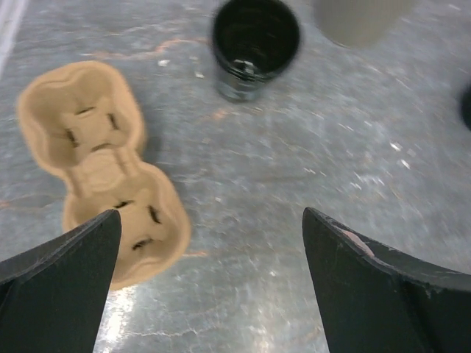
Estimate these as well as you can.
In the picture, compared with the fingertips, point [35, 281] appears lower.
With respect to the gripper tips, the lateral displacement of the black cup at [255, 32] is 2 inches right.
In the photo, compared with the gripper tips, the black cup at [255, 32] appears higher.
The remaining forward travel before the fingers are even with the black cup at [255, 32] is 10 inches.
